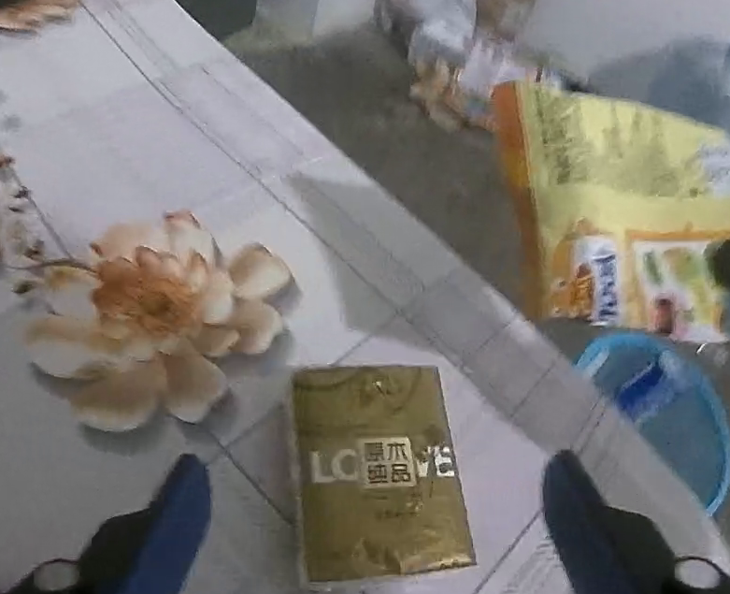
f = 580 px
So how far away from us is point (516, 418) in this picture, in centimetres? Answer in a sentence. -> Point (516, 418) appears at a camera distance of 23.1 cm.
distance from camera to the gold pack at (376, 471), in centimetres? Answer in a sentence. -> The distance between the lens and the gold pack at (376, 471) is 17.1 cm.
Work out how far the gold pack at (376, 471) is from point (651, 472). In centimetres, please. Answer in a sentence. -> A string stretched from the gold pack at (376, 471) to point (651, 472) would measure 14.7 cm.
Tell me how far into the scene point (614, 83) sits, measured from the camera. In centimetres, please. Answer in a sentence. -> From the viewpoint of this photo, point (614, 83) is 142.0 cm away.
